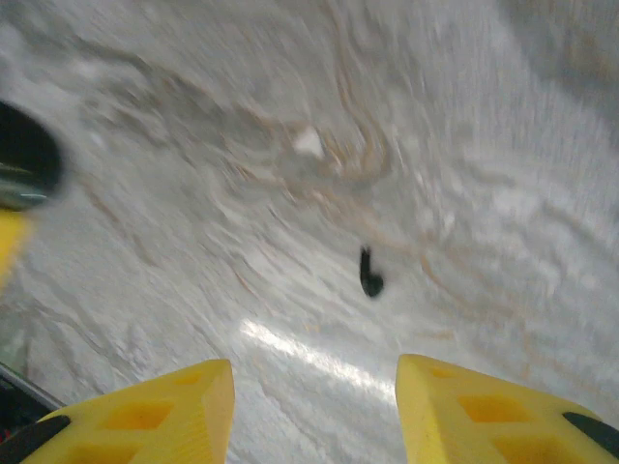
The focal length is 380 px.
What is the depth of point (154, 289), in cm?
31.1
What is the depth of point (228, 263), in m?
0.284
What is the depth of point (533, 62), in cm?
20.8
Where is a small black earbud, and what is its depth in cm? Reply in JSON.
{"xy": [372, 282], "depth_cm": 24.5}
